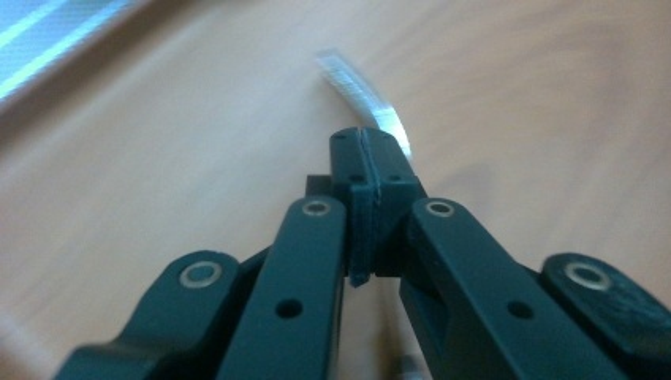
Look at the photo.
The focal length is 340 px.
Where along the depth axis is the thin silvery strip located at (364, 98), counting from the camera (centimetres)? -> It's about 12.6 cm away.
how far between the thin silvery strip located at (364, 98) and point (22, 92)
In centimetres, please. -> About 10.8 cm.
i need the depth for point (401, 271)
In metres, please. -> Estimated at 0.090 m.
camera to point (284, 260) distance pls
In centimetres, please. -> Roughly 6.3 cm from the viewpoint.
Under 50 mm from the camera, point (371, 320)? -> no
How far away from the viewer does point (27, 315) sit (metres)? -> About 0.101 m.
